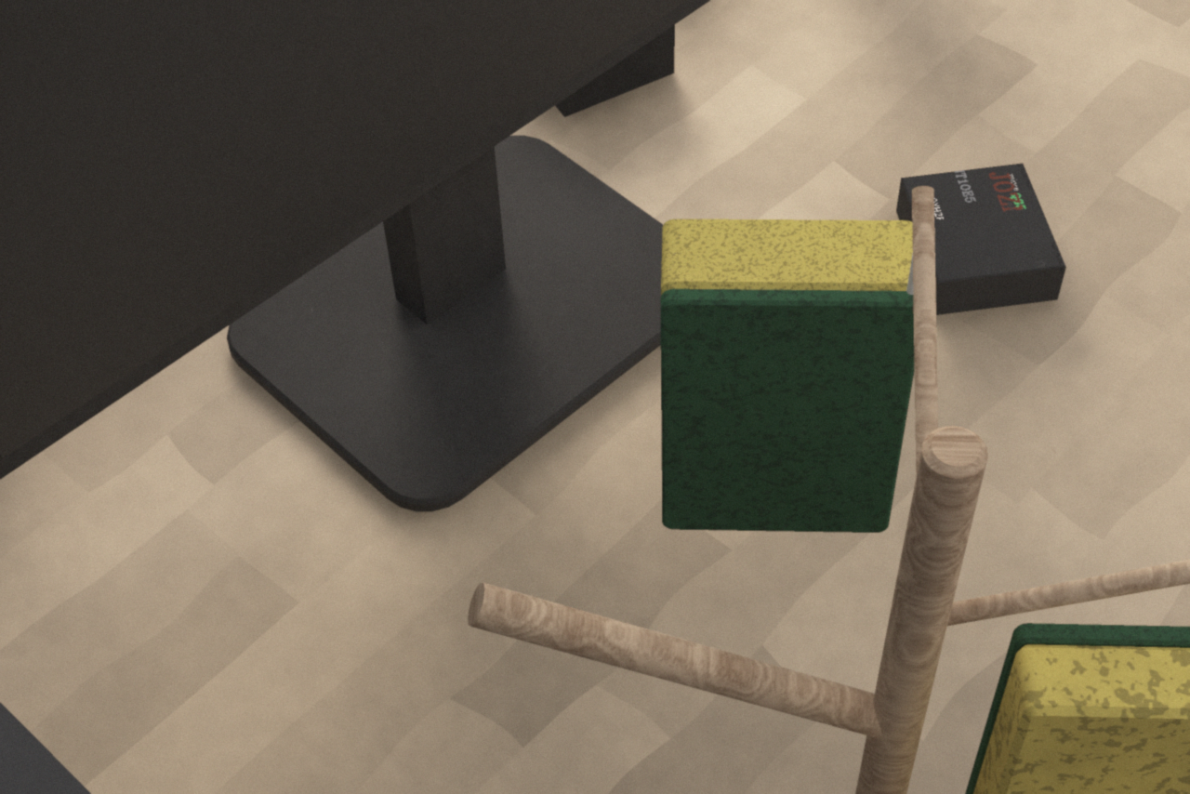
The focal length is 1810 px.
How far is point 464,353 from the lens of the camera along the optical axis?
91.9 centimetres

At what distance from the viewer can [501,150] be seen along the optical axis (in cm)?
101.1

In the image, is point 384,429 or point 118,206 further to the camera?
point 384,429

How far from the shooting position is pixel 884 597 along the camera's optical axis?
83.4 cm

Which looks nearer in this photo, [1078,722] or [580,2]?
[1078,722]

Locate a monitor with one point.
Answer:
(286, 166)

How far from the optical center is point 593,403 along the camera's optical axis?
90.9cm

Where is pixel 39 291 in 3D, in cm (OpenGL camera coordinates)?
(-21.7, 4.1, -70.7)

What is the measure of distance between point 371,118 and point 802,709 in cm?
38.5

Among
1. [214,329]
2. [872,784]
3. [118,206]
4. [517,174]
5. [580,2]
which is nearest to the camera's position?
[872,784]

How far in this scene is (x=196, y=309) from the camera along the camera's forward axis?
0.779 meters

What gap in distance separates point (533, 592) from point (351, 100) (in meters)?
0.240

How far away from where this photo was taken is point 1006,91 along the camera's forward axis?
1.044 m

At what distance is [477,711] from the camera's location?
80.2 centimetres

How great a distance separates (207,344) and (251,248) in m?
0.170

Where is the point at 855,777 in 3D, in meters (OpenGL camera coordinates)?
(0.112, -0.164, -0.778)

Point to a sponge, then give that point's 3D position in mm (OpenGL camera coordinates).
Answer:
[784,373], at (56, 7, -535)

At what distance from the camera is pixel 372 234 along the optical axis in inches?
38.29

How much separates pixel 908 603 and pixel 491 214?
0.495 metres
